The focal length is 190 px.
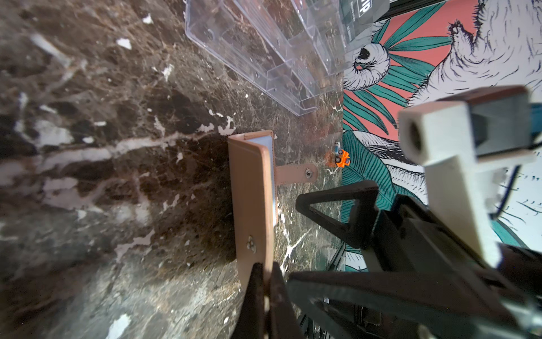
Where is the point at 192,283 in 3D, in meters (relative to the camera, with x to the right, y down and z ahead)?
(-0.050, 0.075, 0.128)

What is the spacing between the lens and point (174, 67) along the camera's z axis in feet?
0.381

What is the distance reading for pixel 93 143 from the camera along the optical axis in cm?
8.3

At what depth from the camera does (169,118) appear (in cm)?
11.4

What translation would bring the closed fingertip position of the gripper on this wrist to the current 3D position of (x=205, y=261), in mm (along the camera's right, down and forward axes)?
(-44, 15, 42)

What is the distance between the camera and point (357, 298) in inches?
3.61

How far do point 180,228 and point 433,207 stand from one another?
17.7 cm

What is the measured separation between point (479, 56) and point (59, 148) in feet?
2.832

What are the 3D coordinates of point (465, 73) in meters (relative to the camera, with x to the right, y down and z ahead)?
(0.573, -0.243, 0.544)

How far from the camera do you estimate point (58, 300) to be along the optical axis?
0.247 feet

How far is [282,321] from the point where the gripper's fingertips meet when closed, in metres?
0.035

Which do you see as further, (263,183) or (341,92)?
(341,92)

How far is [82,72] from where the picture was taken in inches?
3.15

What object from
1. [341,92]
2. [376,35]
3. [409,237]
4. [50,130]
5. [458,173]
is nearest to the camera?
[50,130]

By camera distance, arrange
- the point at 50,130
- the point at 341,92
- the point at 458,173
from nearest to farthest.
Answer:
the point at 50,130 → the point at 458,173 → the point at 341,92

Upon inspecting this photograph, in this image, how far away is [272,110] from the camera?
0.731ft

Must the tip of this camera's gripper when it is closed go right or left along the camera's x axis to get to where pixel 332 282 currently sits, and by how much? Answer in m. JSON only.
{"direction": "right", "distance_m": 0.034}

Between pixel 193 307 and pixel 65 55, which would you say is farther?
pixel 193 307

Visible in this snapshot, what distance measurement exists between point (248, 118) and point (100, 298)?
0.487 feet

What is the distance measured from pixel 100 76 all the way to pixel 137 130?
0.084ft

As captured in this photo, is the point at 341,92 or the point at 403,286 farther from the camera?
the point at 341,92

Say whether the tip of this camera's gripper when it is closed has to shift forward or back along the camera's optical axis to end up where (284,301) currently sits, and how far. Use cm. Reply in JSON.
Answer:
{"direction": "back", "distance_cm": 2.7}

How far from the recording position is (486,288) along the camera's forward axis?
8.5cm

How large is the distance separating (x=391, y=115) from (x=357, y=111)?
0.109 m

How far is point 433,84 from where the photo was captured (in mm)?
580

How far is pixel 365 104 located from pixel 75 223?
30.22 inches

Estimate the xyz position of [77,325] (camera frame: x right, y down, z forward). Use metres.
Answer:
(-0.080, 0.064, 0.080)
